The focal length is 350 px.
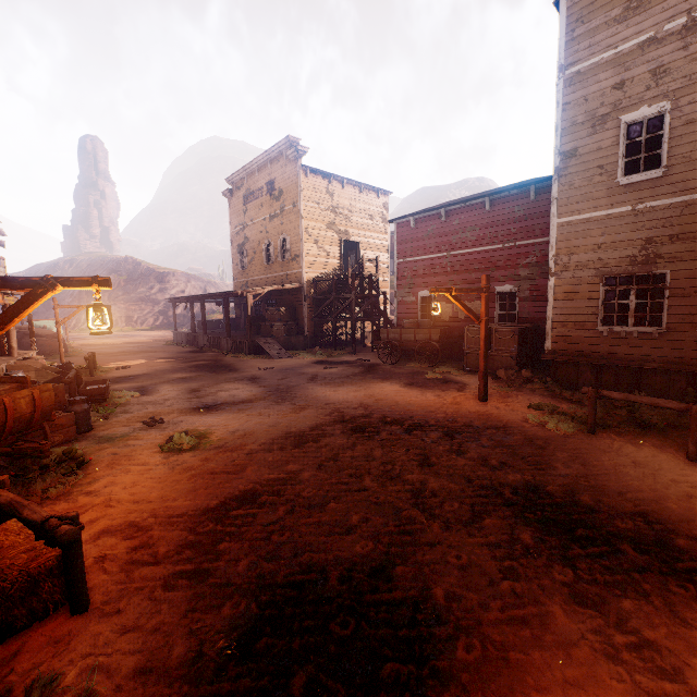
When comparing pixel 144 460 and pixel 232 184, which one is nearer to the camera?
pixel 144 460

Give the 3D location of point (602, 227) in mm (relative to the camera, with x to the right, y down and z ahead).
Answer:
(6938, -3313, 9508)

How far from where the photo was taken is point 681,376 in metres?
8.72

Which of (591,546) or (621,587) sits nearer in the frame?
(621,587)

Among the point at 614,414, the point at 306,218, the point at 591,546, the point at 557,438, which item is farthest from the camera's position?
the point at 306,218

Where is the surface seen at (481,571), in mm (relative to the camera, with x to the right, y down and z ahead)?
(1328, 2217, 3469)

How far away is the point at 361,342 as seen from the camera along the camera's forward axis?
25.0m

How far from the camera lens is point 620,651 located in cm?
264

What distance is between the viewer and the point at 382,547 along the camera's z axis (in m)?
3.85

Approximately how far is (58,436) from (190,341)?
20.7m

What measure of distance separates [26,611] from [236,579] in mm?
1663

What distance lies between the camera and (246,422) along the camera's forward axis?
27.1 ft

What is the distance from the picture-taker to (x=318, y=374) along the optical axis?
14.0m

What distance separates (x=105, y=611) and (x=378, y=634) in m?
2.43

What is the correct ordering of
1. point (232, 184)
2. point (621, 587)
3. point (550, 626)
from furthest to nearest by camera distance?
1. point (232, 184)
2. point (621, 587)
3. point (550, 626)

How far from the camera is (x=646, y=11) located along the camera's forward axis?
8.49 metres

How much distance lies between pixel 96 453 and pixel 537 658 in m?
7.38

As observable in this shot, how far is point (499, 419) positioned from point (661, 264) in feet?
19.0

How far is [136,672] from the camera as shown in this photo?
8.43 feet

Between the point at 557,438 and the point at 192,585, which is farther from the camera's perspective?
the point at 557,438

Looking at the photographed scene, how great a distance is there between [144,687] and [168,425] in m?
6.28

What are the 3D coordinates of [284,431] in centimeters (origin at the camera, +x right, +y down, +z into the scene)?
(-138, 181, 755)

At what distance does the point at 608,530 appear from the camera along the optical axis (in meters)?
4.03
